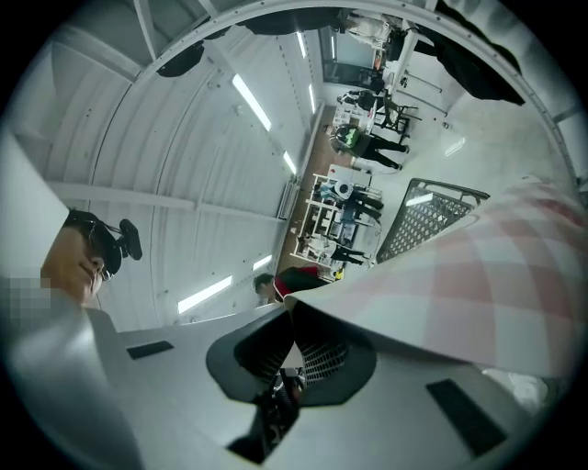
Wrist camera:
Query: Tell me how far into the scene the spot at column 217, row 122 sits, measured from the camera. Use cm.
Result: 136.9 centimeters
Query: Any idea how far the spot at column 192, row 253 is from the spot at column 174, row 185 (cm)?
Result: 98.2 centimeters
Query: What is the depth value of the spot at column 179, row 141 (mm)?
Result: 1129 millimeters
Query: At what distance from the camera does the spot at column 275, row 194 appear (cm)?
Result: 286.4 centimeters
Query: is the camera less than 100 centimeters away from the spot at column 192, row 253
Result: no
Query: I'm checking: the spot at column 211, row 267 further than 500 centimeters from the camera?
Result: no
